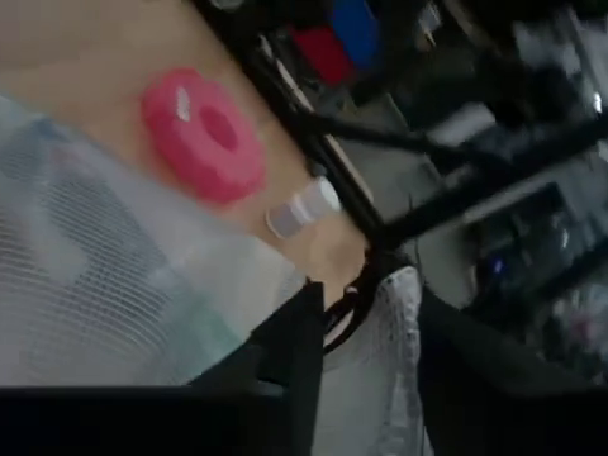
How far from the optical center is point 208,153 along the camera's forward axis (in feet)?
1.111

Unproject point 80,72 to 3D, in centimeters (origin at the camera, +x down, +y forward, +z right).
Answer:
(-10.6, 28.7, -15.2)

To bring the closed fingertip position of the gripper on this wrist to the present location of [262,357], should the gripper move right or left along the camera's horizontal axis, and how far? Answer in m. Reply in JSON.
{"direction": "left", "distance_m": 0.023}

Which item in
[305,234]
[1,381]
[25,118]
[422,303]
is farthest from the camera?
[305,234]

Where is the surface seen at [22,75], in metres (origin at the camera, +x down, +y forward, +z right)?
(-0.088, 0.245, -0.163)

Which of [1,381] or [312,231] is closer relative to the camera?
[1,381]

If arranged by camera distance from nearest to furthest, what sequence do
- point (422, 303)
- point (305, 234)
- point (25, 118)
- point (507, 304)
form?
point (422, 303) < point (25, 118) < point (305, 234) < point (507, 304)

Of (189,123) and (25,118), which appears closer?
(25,118)

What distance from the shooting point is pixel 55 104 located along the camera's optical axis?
255mm

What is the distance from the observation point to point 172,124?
0.318 metres

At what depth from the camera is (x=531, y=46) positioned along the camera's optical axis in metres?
0.261

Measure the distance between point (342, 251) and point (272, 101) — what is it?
0.221 meters

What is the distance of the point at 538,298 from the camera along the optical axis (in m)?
0.660

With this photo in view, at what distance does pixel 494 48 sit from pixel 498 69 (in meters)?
0.014

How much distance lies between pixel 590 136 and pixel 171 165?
51.9cm

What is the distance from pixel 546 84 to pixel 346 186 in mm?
374

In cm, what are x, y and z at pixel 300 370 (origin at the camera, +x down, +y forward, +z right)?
(2.5, 7.2, 0.0)

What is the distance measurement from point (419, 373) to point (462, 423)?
21 millimetres

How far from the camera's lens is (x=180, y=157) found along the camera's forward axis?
12.66 inches

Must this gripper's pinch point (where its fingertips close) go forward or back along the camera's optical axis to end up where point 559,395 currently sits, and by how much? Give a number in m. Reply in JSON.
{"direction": "back", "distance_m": 0.063}

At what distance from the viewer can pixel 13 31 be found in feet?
0.838

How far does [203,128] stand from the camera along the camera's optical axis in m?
0.349

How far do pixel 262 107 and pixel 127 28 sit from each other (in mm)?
203

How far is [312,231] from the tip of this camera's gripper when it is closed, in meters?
0.377

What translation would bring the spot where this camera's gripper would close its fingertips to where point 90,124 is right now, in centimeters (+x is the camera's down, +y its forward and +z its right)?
(-8.7, 16.3, -15.4)

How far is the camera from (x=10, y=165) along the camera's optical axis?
20.7cm
